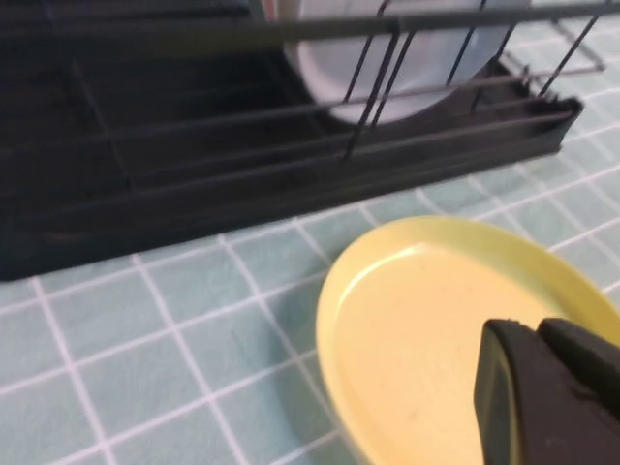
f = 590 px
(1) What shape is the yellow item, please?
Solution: It appears to be round.
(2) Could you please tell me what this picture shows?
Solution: It shows a yellow plate on a tiled surface next to a dark rack, with part of a dark gripper at the edge.
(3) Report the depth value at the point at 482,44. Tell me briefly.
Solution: 41.0 centimeters.
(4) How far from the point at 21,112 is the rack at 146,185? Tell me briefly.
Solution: Roughly 9.4 centimeters.
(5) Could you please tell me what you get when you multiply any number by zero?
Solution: Any number multiplied by zero gives zero.
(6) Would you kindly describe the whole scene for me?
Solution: A dark rack with horizontal bars stands on a grey-green tiled surface, and something pale and rounded is held in it. A yellow plate lies in front of the rack. Part of a dark gripper comes in at the lower right.
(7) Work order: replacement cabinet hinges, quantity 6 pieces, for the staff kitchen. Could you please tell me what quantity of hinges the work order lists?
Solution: 6 pieces
